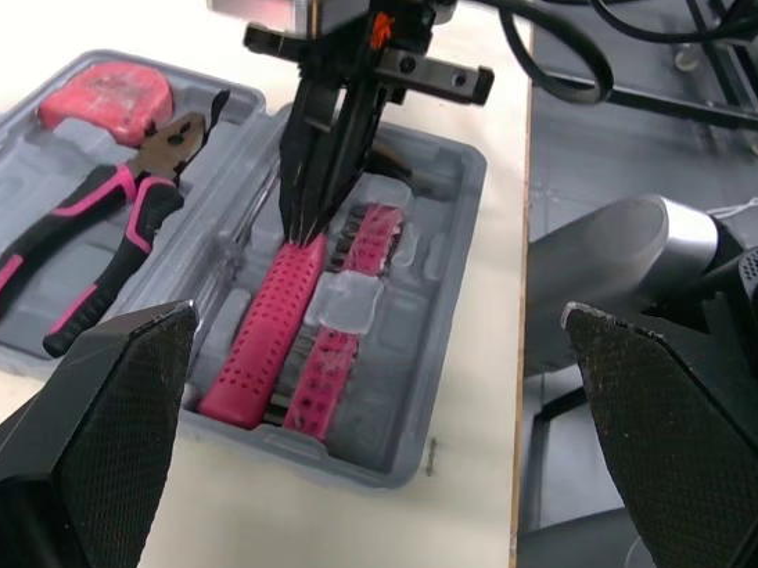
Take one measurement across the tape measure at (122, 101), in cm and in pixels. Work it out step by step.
Real span: about 6.2 cm
Endpoints: (60, 88), (172, 113)
Span in the image = sqrt((172 - 60)^2 + (113 - 88)^2) = 115 px
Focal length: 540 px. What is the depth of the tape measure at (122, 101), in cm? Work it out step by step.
Depth = focal length * real span / span in the image = 540 * 6.2 / 115 = 29.1 cm
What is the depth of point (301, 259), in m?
0.238
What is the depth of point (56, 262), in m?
0.233
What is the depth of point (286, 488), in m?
0.191
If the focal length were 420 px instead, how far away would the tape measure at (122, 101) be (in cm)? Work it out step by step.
Depth = focal length * real span / span in the image = 420 * 6.2 / 115 = 22.6 cm
